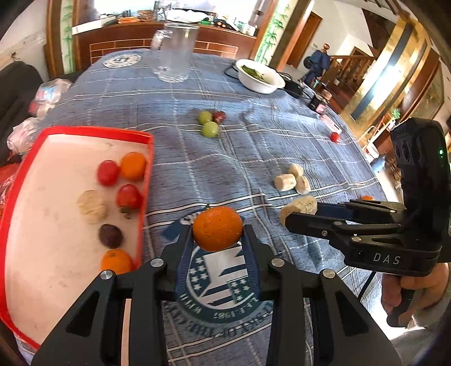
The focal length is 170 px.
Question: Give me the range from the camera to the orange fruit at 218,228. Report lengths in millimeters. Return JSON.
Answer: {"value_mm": 106}

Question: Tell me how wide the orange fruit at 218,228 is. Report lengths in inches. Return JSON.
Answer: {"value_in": 1.3}

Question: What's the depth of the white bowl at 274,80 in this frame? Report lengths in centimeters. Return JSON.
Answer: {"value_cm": 43.6}

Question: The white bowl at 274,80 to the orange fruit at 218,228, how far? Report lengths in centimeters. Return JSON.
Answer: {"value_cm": 50.6}

